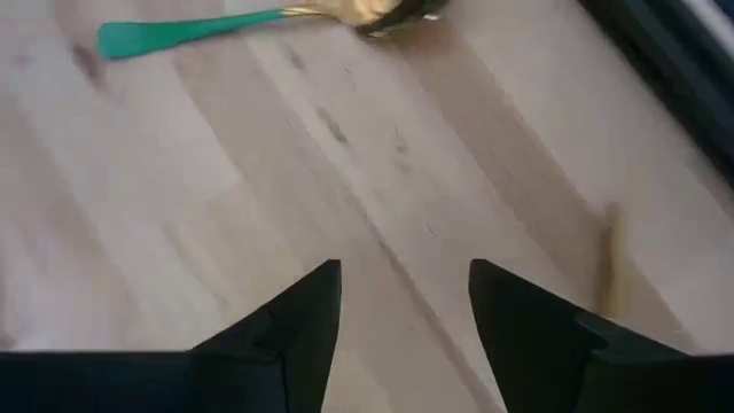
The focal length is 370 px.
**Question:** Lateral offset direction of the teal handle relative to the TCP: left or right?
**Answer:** left

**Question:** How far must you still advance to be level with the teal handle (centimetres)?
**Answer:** 13.0

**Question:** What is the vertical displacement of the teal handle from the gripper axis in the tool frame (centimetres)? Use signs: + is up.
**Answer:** 7.3

